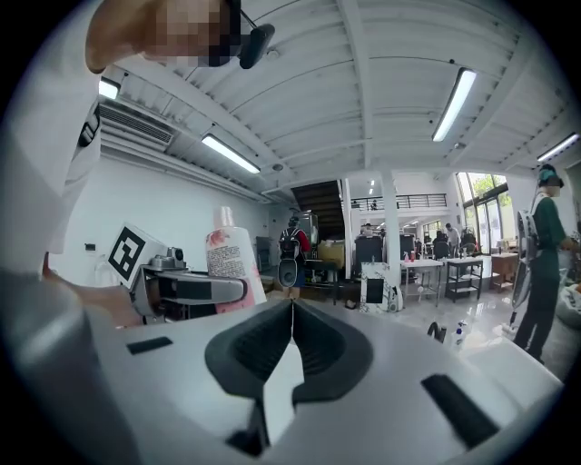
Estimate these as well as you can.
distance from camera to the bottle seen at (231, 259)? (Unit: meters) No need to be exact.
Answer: 0.16 meters.
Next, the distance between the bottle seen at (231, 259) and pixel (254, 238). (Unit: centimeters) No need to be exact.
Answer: 443 centimeters.
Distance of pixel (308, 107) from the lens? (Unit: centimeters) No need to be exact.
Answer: 146 centimeters.
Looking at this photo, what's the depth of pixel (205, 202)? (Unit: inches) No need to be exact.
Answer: 115 inches.
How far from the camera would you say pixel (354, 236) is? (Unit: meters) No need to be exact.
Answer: 3.76 meters.
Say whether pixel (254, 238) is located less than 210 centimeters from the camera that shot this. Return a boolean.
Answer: False
